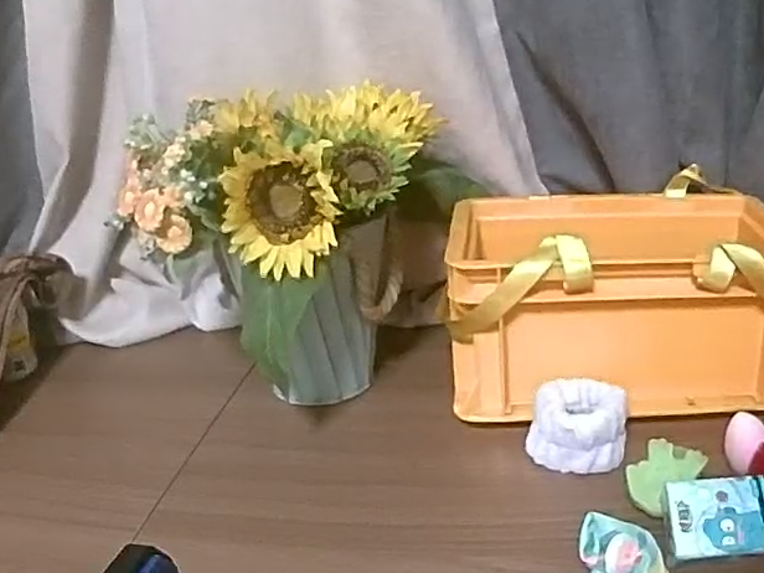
If a laser pointer's dot moved from the teal pouch to the lilac scrunchie on a screen displaying this picture, would it travel right or left?
Options: left | right

left

If the image were rotated 180 degrees, which side of the lilac scrunchie would the teal pouch be on, left or right?
Options: right | left

left

If someone accidentally deleted half the image and the part of the small patterned cloth at (623,558) survived, which half went, right or left?
Options: left | right

left

Does the orange crate at (630,345) need a smaller clear spot on the shelf than the teal pouch before the robot sets it down?
Options: no | yes

no

After flipping this image so left swaps with right, is the small patterned cloth at (623,558) on the right or left?
Options: right | left

left

If your eyes travel down the frame, which of the teal pouch or the lilac scrunchie is the final one they meet?
Options: the teal pouch | the lilac scrunchie

the teal pouch

